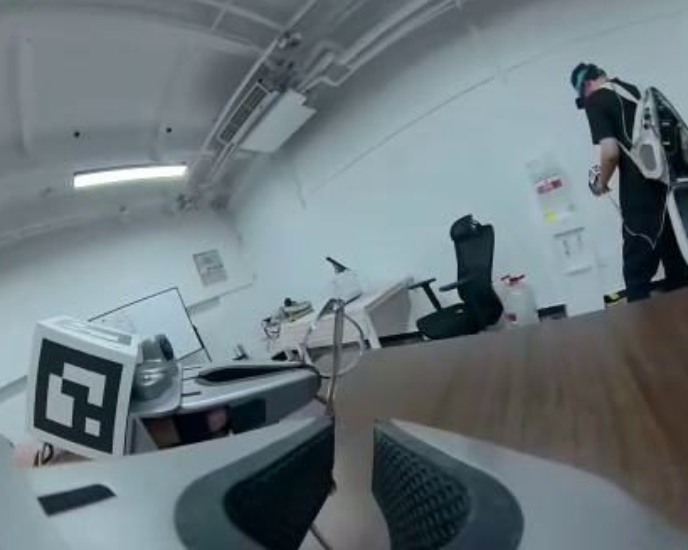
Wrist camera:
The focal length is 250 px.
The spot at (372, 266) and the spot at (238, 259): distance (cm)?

Somewhere around 259.4 cm.

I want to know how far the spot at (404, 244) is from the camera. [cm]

Its depth is about 252.7 cm.

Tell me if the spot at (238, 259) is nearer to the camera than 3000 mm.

No

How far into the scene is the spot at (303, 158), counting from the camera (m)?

Looks like 3.057 m.

